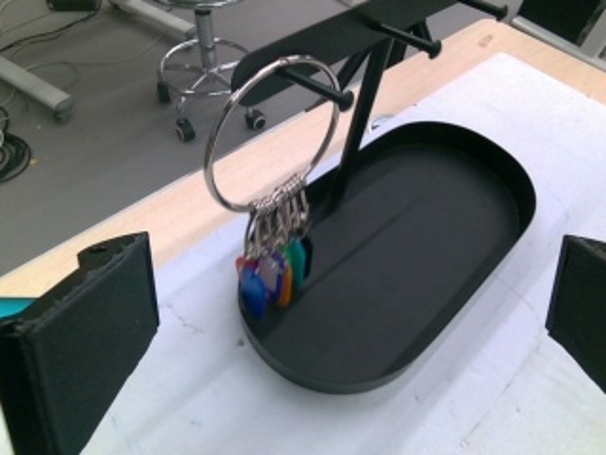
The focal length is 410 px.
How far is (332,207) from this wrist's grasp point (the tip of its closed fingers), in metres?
0.259

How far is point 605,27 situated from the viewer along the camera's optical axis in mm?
1621

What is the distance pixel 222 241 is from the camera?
0.346 m

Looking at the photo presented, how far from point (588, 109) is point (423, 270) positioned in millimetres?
339

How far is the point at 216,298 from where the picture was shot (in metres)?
0.315

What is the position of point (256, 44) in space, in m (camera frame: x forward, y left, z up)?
(1.693, 0.191, 0.753)

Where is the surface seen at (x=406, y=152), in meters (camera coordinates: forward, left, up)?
(0.420, -0.106, 0.077)

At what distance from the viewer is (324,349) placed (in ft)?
0.968

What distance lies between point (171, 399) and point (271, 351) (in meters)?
0.074

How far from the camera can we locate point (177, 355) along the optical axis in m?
0.288

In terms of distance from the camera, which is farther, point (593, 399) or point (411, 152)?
point (411, 152)

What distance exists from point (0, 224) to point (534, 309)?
4.213 ft

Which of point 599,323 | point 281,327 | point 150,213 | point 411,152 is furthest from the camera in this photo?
point 411,152

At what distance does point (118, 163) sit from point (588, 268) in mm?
1363

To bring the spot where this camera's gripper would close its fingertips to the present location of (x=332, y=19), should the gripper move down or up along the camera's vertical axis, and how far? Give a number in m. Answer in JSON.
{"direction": "up", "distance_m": 0.105}

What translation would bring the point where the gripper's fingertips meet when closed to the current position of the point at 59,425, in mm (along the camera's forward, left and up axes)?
(-55, 46, -21)

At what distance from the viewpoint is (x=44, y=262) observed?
1.131 ft

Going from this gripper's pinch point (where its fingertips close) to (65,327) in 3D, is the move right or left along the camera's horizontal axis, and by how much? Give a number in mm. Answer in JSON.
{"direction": "left", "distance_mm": 46}

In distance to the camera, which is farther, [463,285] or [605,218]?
[605,218]

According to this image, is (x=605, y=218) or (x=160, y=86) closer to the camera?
(x=605, y=218)

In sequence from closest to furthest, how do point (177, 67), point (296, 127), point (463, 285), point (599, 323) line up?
point (599, 323)
point (463, 285)
point (296, 127)
point (177, 67)

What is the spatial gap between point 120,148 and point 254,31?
826mm

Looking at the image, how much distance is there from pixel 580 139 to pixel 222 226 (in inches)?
15.99

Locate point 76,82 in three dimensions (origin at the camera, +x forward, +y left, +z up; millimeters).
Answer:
(1492, 818, 524)

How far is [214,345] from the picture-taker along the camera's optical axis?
11.55 inches

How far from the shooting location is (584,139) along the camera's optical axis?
45.5 centimetres

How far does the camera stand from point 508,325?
1.034 feet
